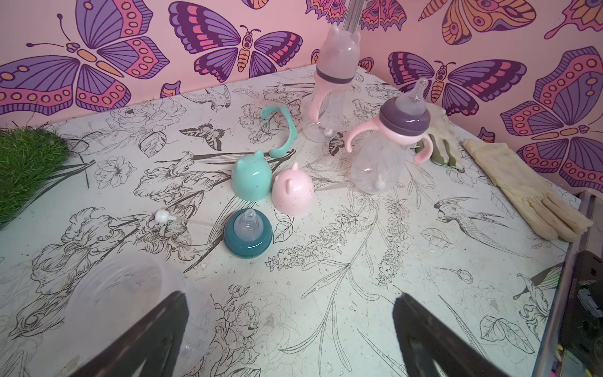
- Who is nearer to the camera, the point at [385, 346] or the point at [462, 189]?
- Going with the point at [385, 346].
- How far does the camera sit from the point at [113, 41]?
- Approximately 39.6 centimetres.
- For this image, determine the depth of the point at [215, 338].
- The point at [215, 338] sits about 22.8 centimetres away.
